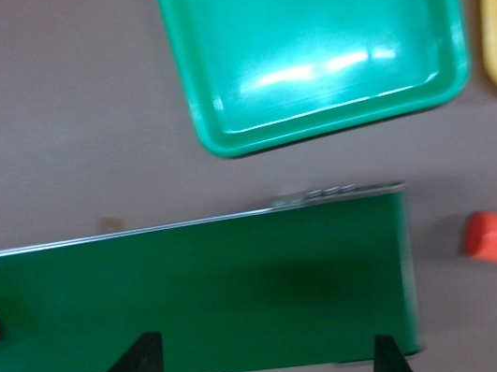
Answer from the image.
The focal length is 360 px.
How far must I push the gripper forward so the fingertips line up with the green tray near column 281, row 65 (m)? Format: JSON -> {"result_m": 0.206}
